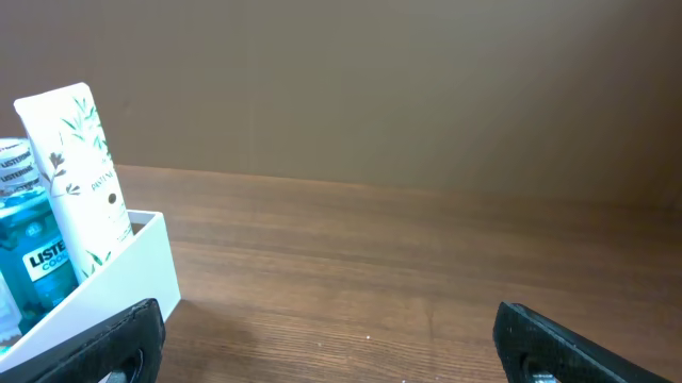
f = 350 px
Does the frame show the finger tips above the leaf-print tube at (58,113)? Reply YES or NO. NO
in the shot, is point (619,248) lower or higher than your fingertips higher
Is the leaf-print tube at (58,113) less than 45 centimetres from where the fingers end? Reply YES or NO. YES
